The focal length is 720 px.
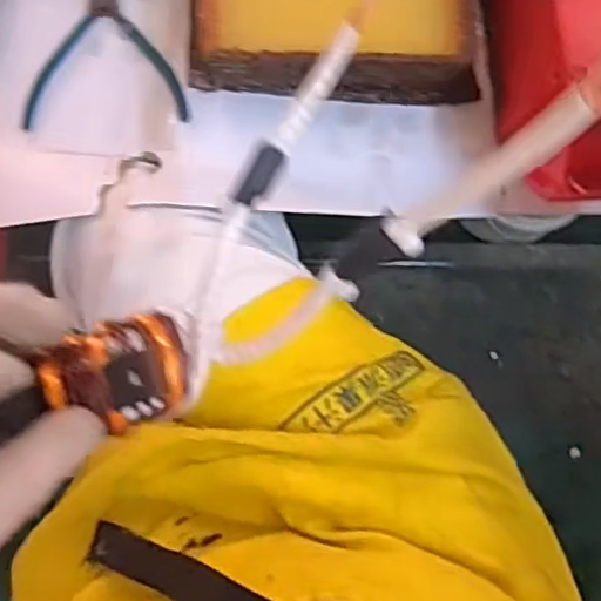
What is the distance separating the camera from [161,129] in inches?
21.29

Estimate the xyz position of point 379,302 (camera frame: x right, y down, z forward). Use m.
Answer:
(0.139, -0.002, 1.290)

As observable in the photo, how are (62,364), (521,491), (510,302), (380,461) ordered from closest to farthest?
(62,364), (380,461), (521,491), (510,302)

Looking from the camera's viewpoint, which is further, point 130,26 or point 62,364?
point 130,26

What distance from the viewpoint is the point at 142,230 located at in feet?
1.654

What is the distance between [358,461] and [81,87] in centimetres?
34.4

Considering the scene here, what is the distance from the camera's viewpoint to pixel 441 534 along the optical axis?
17.96 inches

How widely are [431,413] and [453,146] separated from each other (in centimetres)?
21.1

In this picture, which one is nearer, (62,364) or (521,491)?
(62,364)

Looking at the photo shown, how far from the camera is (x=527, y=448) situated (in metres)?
1.356

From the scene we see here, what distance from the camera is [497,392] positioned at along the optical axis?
1349 mm

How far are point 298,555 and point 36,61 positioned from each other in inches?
15.78

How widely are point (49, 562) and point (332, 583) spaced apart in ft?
0.654

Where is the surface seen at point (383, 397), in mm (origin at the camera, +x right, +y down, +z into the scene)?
(53, 60, 488)

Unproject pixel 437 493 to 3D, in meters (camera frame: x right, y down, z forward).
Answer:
(0.082, 0.114, 0.466)

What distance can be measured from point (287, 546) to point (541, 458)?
1.006 m

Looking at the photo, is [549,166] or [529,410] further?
[529,410]

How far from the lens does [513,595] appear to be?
0.452 metres

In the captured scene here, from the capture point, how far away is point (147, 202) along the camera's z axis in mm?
508

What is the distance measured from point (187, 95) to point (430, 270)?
2.735 ft

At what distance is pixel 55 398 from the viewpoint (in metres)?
0.284

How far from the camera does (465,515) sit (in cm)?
46.6

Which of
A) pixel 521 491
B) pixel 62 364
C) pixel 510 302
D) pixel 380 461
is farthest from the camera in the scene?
pixel 510 302
